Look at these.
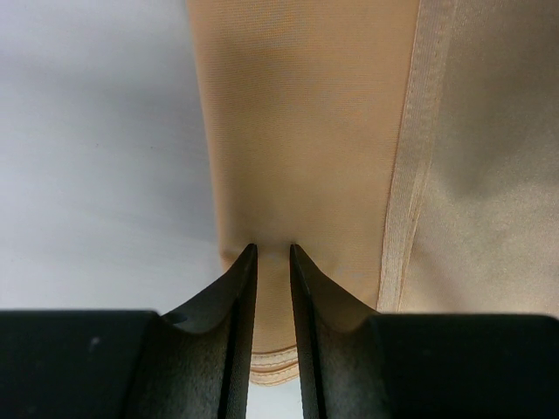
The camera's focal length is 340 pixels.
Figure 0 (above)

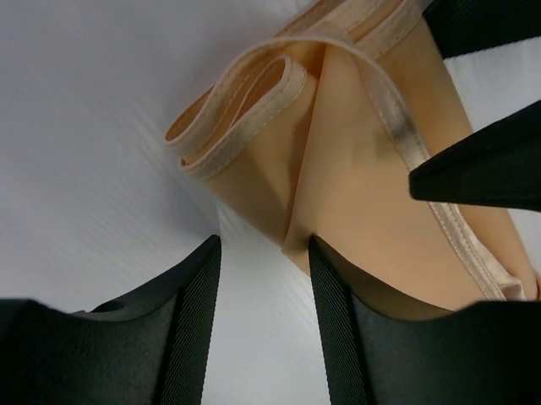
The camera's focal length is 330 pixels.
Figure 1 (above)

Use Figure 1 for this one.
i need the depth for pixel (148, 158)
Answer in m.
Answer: ~0.128 m.
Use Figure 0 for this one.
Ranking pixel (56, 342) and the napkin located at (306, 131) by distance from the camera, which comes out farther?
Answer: The napkin located at (306, 131).
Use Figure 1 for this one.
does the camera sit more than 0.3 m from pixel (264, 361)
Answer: No.
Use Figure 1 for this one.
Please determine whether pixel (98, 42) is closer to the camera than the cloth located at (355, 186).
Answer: Yes.
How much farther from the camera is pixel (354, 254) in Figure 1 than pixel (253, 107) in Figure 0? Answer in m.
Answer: 0.031 m.
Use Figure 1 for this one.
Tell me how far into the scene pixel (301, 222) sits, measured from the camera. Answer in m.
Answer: ~0.132 m.
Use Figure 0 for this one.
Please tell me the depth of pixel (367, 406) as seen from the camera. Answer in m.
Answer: ~0.038 m.
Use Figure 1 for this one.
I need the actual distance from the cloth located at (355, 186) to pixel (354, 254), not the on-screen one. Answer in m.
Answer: ~0.035 m.
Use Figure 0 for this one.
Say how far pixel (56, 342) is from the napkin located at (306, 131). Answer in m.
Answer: ~0.101 m.
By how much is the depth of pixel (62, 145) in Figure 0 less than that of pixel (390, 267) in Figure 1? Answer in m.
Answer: 0.027 m.
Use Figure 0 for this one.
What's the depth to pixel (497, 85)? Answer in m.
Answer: ~0.110 m.
